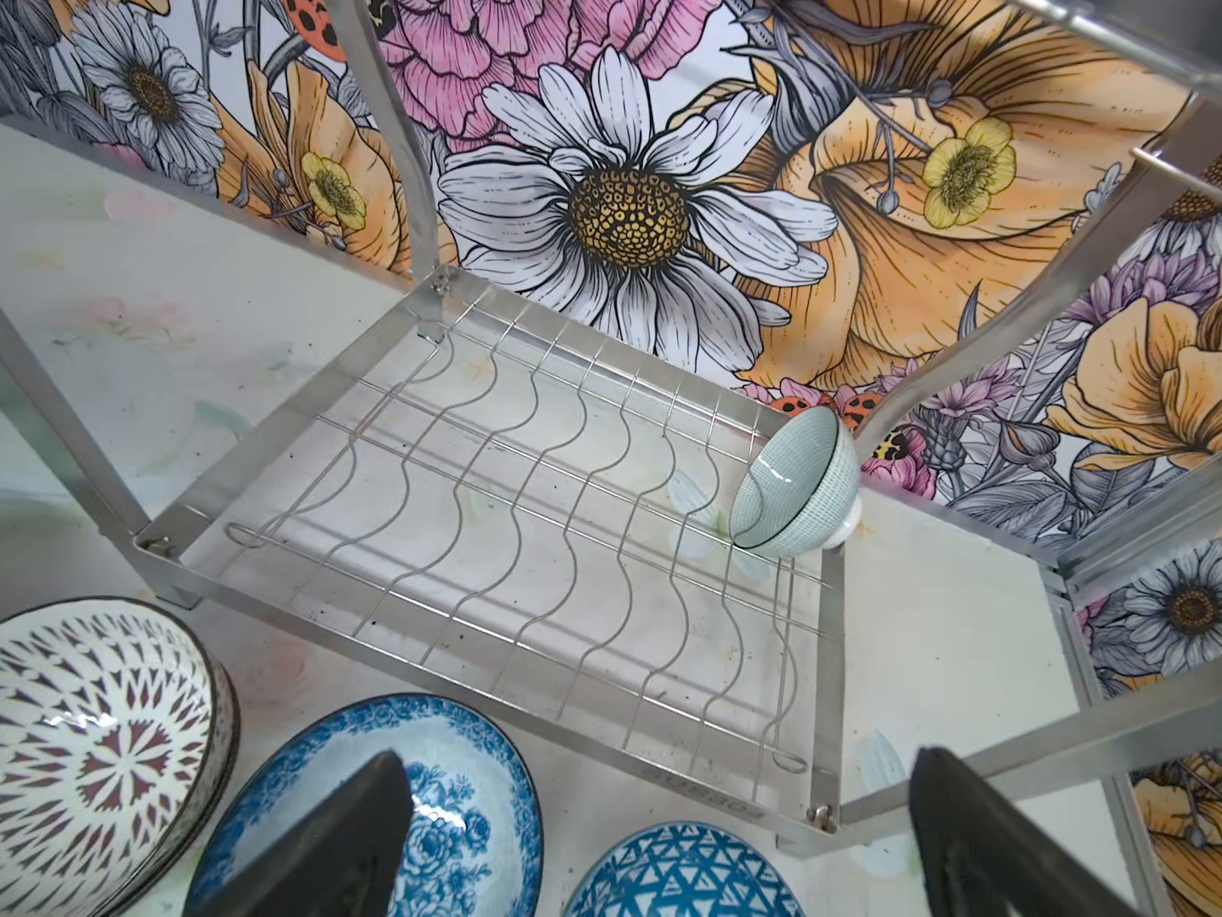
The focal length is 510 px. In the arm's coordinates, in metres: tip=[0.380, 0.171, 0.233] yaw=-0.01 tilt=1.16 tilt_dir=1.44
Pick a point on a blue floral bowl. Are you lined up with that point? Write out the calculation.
Blue floral bowl: at (473, 845)
Spot straight below the gripper: (537, 875)
Offset right in the picture ≈ -0.033 m
Offset up in the picture ≈ 0.008 m
Picture right, in the arm's axes = (cos(yaw), sin(yaw)) = (cos(-0.01), sin(-0.01)) = (1.000, -0.010)
Picture up, in the arm's axes = (-sin(yaw), cos(yaw)) = (0.010, 1.000)
Move = offset right · picture right + offset up · picture up = -0.033 · (1.000, -0.010) + 0.008 · (0.010, 1.000) = (-0.033, 0.008) m
Target = tip + move = (0.380, 0.171) + (-0.033, 0.008) = (0.347, 0.179) m
Length of the move = √((-0.033)² + 0.008²) = 0.034 m
Lined up (within 0.02 m)? 0.034 ≥ 0.02, so no
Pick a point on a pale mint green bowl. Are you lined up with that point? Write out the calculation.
Pale mint green bowl: at (790, 479)
Spot straight below the gripper: (537, 875)
Offset right in the picture ≈ 0.154 m
Offset up in the picture ≈ 0.229 m
Picture right, in the arm's axes = (cos(yaw), sin(yaw)) = (cos(-0.01), sin(-0.01)) = (1.000, -0.010)
Picture up, in the arm's axes = (-sin(yaw), cos(yaw)) = (0.010, 1.000)
Move = offset right · picture right + offset up · picture up = 0.154 · (1.000, -0.010) + 0.229 · (0.010, 1.000) = (0.156, 0.227) m
Target = tip + move = (0.380, 0.171) + (0.156, 0.227) = (0.536, 0.398) m
Length of the move = √(0.156² + 0.227²) = 0.275 m
Lined up (within 0.02 m)? 0.275 ≥ 0.02, so no
